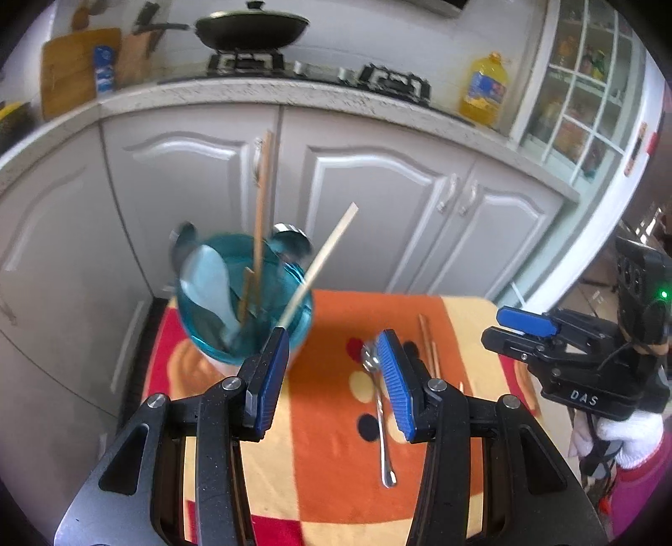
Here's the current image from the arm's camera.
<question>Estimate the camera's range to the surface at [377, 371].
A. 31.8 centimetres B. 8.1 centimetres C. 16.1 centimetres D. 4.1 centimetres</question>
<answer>A</answer>
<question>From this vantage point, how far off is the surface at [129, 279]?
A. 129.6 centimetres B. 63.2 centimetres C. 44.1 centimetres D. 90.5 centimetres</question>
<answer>B</answer>
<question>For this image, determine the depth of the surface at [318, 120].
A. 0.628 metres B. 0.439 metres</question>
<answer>B</answer>
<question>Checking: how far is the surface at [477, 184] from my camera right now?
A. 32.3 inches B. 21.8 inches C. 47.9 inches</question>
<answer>B</answer>
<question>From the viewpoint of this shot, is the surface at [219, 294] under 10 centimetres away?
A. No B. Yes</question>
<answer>A</answer>
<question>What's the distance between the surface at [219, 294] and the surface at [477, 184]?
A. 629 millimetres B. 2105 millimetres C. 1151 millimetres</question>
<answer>A</answer>
